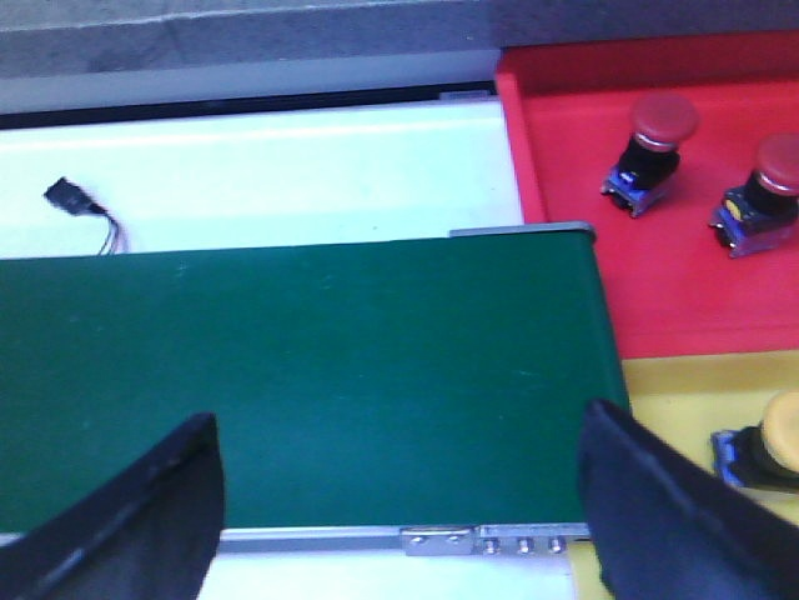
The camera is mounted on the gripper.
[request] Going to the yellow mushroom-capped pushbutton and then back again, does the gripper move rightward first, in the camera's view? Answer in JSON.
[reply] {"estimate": "yes"}
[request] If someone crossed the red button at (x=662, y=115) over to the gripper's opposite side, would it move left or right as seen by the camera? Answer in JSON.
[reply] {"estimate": "left"}
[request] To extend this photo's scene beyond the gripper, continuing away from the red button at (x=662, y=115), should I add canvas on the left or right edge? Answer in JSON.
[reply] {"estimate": "left"}
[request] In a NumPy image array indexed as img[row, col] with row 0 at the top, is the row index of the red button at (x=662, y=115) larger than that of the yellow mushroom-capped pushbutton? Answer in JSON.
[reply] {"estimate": "no"}
